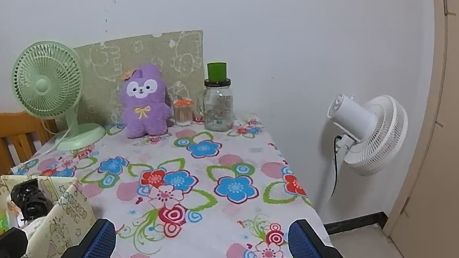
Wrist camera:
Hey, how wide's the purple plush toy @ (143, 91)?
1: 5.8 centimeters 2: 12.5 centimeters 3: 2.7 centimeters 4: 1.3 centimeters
2
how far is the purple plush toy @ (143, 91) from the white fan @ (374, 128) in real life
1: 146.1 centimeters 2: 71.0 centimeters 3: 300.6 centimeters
2
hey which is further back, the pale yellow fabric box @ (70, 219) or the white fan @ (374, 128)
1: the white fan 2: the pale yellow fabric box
1
